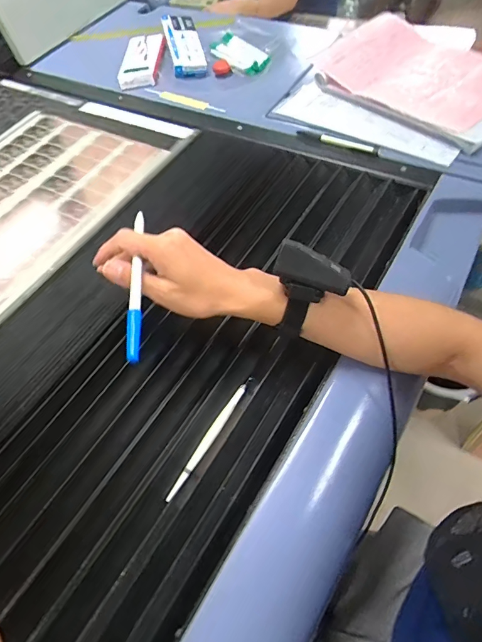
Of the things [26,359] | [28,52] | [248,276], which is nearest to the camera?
[248,276]

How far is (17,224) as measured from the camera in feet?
2.048

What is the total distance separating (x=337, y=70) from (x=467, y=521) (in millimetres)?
734

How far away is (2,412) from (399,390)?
42.9 cm

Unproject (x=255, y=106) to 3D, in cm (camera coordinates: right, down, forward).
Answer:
(2.5, -37.8, 72.0)

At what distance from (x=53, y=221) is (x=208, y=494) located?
1.508 feet

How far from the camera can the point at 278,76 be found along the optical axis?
761mm

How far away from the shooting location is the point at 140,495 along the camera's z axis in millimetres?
416

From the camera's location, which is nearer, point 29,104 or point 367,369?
point 367,369

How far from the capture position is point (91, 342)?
48.5 centimetres

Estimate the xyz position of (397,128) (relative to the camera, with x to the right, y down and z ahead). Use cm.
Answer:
(24.6, -30.4, 64.2)

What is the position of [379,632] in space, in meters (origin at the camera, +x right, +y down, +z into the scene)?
(0.159, 0.358, 0.469)

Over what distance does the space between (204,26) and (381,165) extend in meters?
0.548

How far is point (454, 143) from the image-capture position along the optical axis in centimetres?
59.4

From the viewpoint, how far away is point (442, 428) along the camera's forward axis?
4.097 feet

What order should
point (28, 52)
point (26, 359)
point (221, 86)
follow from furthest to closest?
point (28, 52)
point (221, 86)
point (26, 359)

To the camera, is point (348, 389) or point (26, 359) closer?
point (348, 389)

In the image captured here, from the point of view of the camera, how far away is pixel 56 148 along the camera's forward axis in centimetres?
72.1

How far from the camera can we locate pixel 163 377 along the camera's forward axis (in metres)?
0.454

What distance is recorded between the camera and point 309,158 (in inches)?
24.91

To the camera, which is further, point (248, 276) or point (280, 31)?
point (280, 31)

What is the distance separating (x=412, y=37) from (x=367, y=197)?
0.416m

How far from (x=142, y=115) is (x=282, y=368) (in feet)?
1.861
